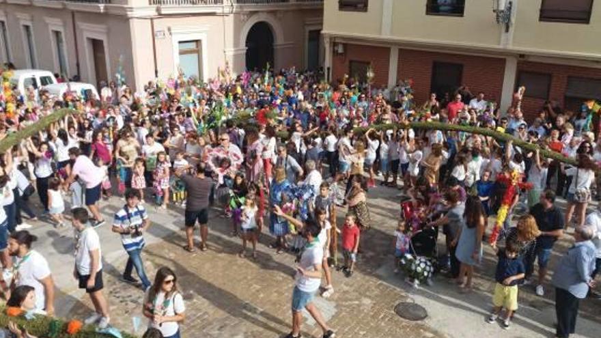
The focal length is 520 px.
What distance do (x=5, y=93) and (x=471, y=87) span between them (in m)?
14.5

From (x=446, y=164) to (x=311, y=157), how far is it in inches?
119

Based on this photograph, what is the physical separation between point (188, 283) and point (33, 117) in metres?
7.99

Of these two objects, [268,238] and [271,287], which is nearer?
[271,287]

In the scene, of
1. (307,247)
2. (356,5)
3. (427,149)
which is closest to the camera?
(307,247)

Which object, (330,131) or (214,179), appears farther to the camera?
(330,131)

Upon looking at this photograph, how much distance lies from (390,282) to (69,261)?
17.0 ft

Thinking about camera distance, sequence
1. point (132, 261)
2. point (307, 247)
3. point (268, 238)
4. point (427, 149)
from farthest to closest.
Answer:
point (427, 149) → point (268, 238) → point (132, 261) → point (307, 247)

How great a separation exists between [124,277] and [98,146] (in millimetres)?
3680

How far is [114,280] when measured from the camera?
26.3 ft

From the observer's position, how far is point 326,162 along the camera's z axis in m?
13.6

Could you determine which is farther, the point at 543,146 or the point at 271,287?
the point at 543,146

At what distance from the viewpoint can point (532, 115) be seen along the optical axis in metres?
16.0

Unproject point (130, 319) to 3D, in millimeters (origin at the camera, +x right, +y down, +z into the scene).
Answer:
(-2298, 2044, 7066)

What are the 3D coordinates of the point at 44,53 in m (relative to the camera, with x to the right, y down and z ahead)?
(-11.81, -5.32, 24.03)

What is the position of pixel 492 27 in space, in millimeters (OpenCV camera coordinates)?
(5734, -4231, 15617)

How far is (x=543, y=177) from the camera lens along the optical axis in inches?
379

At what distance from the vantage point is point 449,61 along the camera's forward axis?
17.4 metres

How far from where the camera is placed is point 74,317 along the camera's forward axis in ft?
23.3

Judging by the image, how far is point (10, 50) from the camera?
1049 inches

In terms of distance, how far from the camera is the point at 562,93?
15281 millimetres

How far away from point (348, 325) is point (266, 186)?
4.65 m

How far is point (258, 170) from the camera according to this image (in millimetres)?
11016
